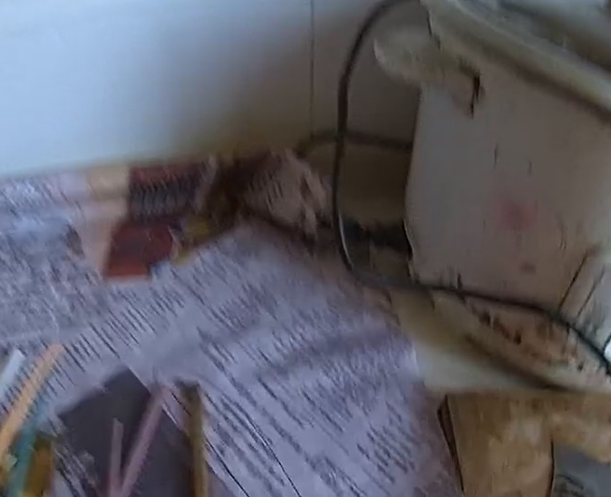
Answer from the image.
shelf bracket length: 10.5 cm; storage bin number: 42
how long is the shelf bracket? 10.5 cm
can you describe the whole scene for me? sheets of printed paper cover most of the surface, next to a pale wall. a grubby off-white container with a side handle stands on the right, with a brown boxy item below it. at the lower left there are several thin coloured sticks and a dark flat item.
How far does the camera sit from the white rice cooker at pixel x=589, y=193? About 25 cm
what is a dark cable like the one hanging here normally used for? carrying electricity
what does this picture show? a blurry view of printed paper like newspaper spread over a surface, with a worn, off-white appliance-like container and some thin coloured sticks on it.
